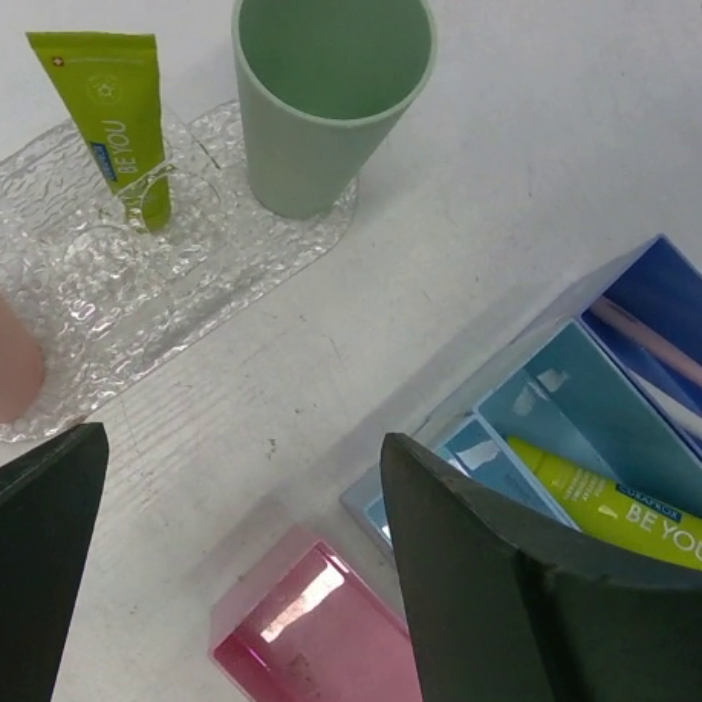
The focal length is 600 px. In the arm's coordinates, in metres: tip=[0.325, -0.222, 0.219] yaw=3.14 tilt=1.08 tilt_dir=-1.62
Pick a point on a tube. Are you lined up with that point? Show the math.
Tube: at (103, 75)
Going straight down, the gripper lands at: (223, 471)
Error right in the image: about -0.053 m
Error up in the image: about 0.145 m
Image right, in the arm's axes = (cos(yaw), sin(yaw)) = (cos(3.14), sin(3.14)) = (-1.000, 0.002)
Image up, in the arm's axes = (-sin(yaw), cos(yaw)) = (-0.002, -1.000)
Move = error right * image right + error up * image up = -0.053 * (-1.000, 0.002) + 0.145 * (-0.002, -1.000) = (0.053, -0.145) m
Target = tip + move = (0.325, -0.222) + (0.053, -0.145) = (0.378, -0.367) m
Length of the move = sqrt(0.053^2 + (-0.145)^2) = 0.154 m
Lined up (within 0.02 m)? 0.154 >= 0.02, so no
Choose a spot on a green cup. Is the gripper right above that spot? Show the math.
Green cup: at (331, 69)
Going straight down, the gripper lands at: (223, 471)
Error right in the image: about 0.052 m
Error up in the image: about 0.211 m
Image right, in the arm's axes = (cos(yaw), sin(yaw)) = (cos(3.14), sin(3.14)) = (-1.000, 0.002)
Image up, in the arm's axes = (-sin(yaw), cos(yaw)) = (-0.002, -1.000)
Move = error right * image right + error up * image up = 0.052 * (-1.000, 0.002) + 0.211 * (-0.002, -1.000) = (-0.052, -0.211) m
Target = tip + move = (0.325, -0.222) + (-0.052, -0.211) = (0.273, -0.433) m
Length of the move = sqrt((-0.052)^2 + (-0.211)^2) = 0.217 m
Lined up (within 0.02 m)? 0.217 >= 0.02, so no
